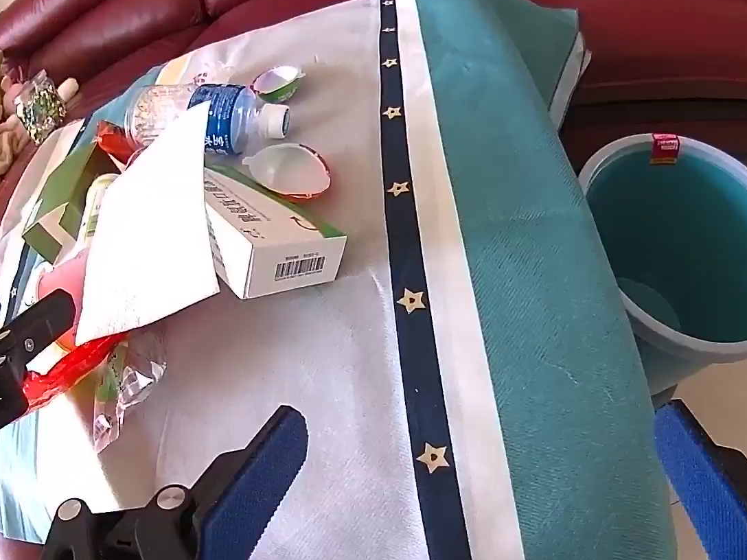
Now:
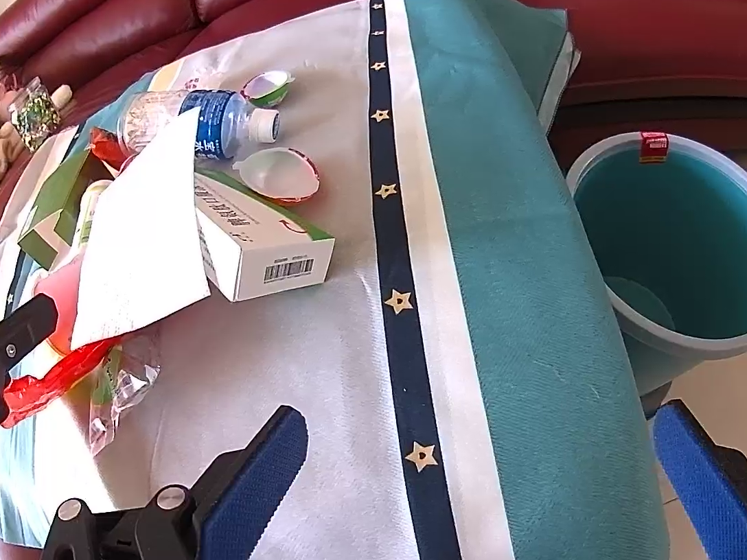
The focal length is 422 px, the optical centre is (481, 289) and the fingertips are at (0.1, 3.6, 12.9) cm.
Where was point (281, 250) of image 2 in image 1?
[293, 247]
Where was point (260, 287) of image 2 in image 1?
[271, 284]
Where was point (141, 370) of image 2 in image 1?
[147, 367]
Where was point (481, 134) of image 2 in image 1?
[494, 132]
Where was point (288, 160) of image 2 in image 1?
[298, 156]
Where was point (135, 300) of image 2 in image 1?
[142, 295]
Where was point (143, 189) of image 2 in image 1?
[151, 183]
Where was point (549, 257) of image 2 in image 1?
[562, 258]
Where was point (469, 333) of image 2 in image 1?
[482, 334]
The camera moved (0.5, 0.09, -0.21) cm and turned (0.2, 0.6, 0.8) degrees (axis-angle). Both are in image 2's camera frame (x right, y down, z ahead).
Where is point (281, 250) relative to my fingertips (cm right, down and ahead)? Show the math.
Match in image 1: (293, 247)
Lens distortion: too large to triangulate
Estimated depth ≈ 20.4 cm
Right of the camera ≈ -10.5 cm
Down from the camera ≈ -2.1 cm
Offset = (right, down, depth) - fingertips = (-10.5, -2.1, 20.4) - (0.1, 3.6, 12.9) = (-10.6, -5.7, 7.5) cm
Is that point where the fingertips would close? no
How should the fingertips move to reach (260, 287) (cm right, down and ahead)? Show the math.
Match in image 1: (271, 284)
Lens distortion: too large to triangulate
Estimated depth ≈ 19.9 cm
Right of the camera ≈ -11.5 cm
Down from the camera ≈ -0.1 cm
Offset = (right, down, depth) - fingertips = (-11.5, -0.1, 19.9) - (0.1, 3.6, 12.9) = (-11.6, -3.7, 7.0) cm
Is that point where the fingertips would close? no
